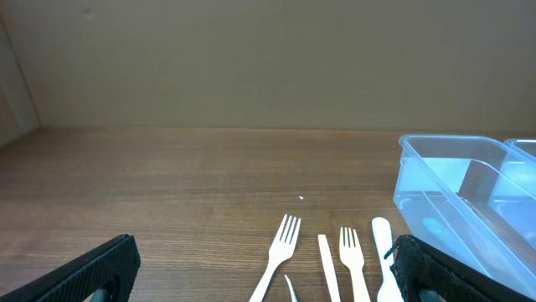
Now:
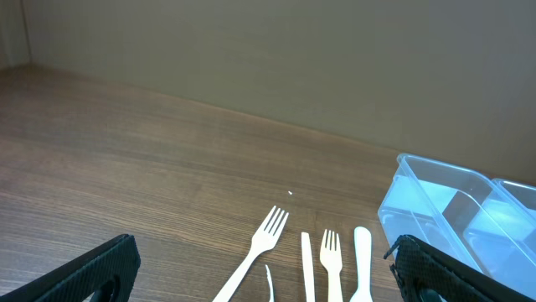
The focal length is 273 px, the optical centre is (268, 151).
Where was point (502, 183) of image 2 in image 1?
[516, 142]
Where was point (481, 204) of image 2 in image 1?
[499, 168]
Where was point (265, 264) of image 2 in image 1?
[285, 274]
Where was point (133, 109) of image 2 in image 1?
[138, 148]
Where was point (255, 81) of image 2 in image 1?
[248, 96]
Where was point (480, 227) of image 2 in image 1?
[503, 192]
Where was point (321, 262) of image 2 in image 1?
[342, 262]
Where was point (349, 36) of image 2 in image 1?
[329, 31]
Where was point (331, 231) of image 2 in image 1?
[347, 227]
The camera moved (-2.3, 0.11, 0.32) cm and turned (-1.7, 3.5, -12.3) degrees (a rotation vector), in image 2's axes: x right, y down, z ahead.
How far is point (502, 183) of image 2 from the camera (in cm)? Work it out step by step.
Match in image 1: (516, 142)
Lens distortion: small
Without the rotation = (516, 142) rotated by (1.7, -3.5, 12.3) degrees = (484, 183)
Disparity in x = 484 - 502 = -18 px
Pixels from centre = 484 - 268 = 216 px
Depth = (focal length × move right - pixels from centre × move ahead) / disparity = (273 × (-2.3) - 216 × 0.32) / (-18) = (-627.9 - 69.12) / (-18) = -697.02 / (-18) = 38.7 cm
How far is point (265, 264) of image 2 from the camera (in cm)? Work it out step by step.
Match in image 1: (285, 274)
Lens distortion: small
Without the rotation = (285, 274) rotated by (1.7, -3.5, 12.3) degrees = (243, 264)
Disparity in x = 243 - 265 = -22 px
Pixels from centre = 243 - 268 = -25 px
Depth = (focal length × move right - pixels from centre × move ahead) / disparity = (273 × (-2.3) - (-25) × 0.32) / (-22) = (-627.9 - (-8)) / (-22) = -619.9 / (-22) = 28.2 cm
